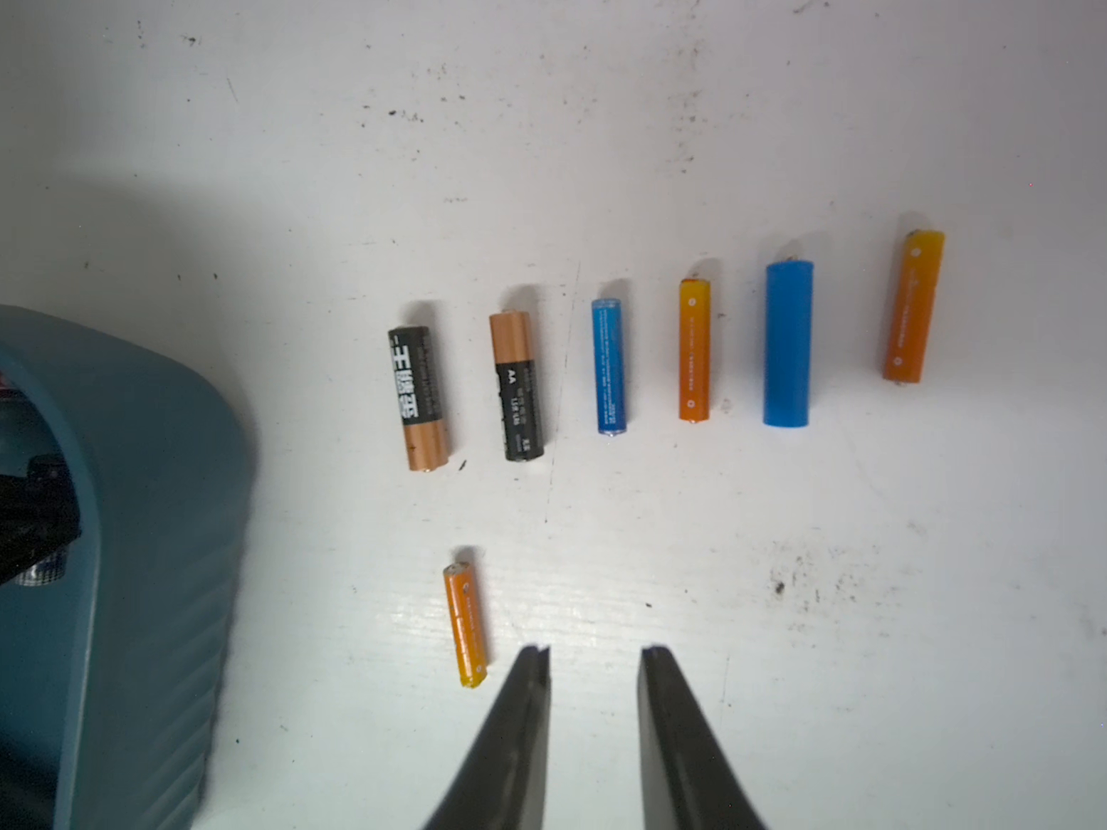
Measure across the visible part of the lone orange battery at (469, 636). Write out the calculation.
Physical span ≈ 4.6 cm
Edges: (457, 562), (478, 685)
Apparent span = √((478 − 457)² + (685 − 562)²) = 125 px
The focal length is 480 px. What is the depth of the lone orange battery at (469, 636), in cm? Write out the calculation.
Depth = focal length × physical span / apparent span = 480 × 4.6 / 125 = 17.7 cm
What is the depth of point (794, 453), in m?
0.17
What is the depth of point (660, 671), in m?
0.08
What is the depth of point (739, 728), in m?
0.18
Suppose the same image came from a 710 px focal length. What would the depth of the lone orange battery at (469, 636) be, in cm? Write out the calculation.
Depth = focal length × physical span / apparent span = 710 × 4.6 / 125 = 26.1 cm
